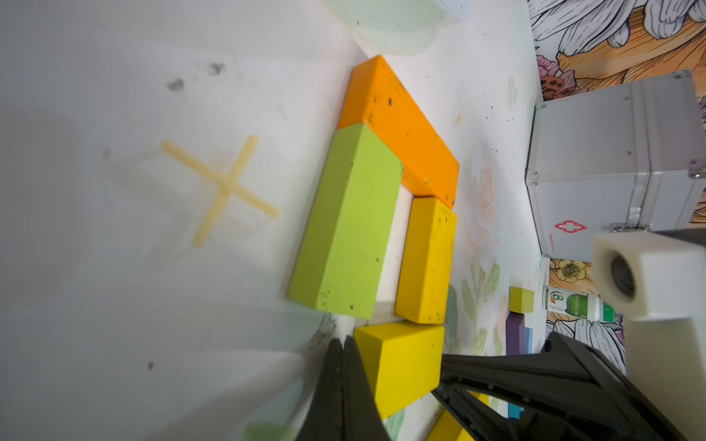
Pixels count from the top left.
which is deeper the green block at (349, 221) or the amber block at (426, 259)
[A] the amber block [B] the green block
[A]
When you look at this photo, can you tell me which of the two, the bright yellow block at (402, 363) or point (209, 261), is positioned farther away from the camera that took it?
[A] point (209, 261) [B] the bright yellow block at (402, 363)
[B]
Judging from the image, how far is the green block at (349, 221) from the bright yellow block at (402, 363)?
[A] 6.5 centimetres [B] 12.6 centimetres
[A]
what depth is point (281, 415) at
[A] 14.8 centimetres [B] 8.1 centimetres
[B]
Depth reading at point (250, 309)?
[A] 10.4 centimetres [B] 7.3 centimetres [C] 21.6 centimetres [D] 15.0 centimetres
[B]
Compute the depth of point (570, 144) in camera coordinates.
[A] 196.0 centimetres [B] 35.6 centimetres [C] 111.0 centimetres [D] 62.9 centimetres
[B]
